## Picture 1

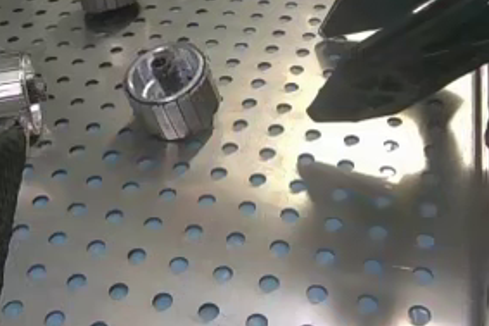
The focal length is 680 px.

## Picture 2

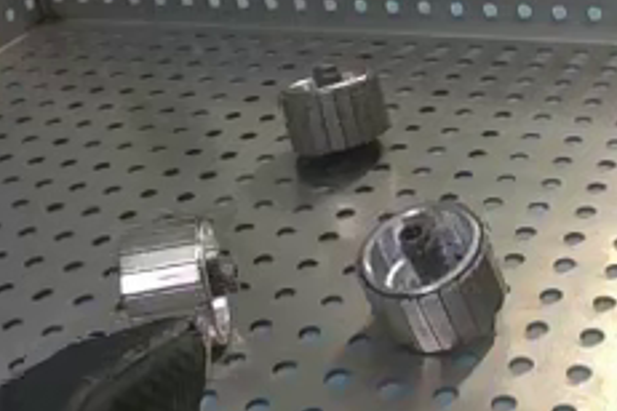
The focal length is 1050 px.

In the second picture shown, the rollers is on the right.
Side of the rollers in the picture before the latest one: left.
